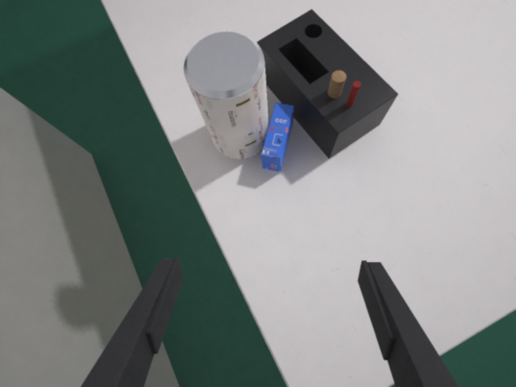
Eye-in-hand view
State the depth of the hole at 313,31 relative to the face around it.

About 0.014 m.

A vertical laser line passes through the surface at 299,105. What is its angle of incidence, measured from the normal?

About 90°.

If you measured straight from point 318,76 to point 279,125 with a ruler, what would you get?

About 0.072 m.

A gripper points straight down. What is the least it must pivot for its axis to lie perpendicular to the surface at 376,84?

About 0°.

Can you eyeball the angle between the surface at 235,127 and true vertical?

About 0°.

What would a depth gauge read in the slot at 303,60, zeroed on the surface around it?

About 0.039 m.

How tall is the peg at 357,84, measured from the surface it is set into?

About 0.030 m.

